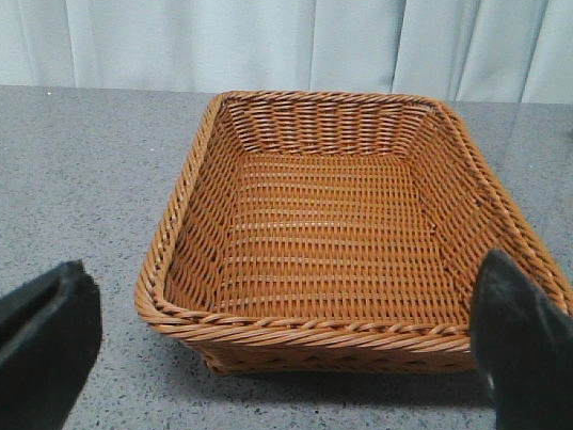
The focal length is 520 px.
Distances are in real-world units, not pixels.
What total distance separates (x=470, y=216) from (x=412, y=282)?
6.8 centimetres

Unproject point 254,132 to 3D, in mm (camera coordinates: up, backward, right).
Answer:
(85, -539, -33)

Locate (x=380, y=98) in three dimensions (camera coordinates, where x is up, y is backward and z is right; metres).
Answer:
(0.120, -0.531, 0.097)

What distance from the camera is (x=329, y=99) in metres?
0.530

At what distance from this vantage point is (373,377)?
0.319 m

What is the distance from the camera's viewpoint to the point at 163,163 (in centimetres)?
53.8

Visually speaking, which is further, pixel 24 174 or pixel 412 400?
pixel 24 174

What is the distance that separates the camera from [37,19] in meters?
0.654

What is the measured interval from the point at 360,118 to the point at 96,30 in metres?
0.366

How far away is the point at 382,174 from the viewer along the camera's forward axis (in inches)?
20.15

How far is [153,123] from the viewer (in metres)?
0.621

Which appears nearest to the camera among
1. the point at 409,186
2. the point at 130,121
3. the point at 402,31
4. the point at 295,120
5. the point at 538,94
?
the point at 409,186

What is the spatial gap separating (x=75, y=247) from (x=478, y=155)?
334 millimetres

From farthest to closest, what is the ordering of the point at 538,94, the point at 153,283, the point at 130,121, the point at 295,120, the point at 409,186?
1. the point at 538,94
2. the point at 130,121
3. the point at 295,120
4. the point at 409,186
5. the point at 153,283

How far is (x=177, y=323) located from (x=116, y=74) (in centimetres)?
52.7

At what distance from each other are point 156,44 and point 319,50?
21.3 cm

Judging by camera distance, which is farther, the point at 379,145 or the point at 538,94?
the point at 538,94

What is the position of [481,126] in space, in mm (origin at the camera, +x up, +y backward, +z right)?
(112, -653, 247)

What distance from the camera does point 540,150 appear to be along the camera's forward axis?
59.7cm

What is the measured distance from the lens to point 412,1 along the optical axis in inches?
25.26

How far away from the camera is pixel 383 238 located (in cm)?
42.4

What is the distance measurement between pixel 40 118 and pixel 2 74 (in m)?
0.136

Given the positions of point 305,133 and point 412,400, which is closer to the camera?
point 412,400
